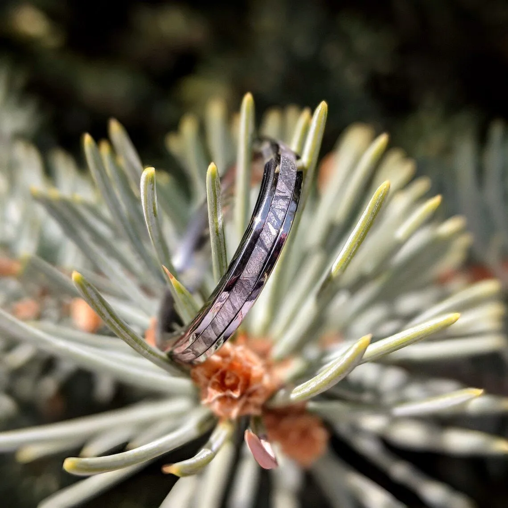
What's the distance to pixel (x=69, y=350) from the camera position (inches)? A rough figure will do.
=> 3
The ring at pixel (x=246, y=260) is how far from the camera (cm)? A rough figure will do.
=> 7
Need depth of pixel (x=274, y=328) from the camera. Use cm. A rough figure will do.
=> 9
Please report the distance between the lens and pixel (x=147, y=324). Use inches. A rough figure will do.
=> 3
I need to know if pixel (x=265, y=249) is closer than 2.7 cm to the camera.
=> No
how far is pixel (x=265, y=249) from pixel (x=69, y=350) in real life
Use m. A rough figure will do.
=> 0.02
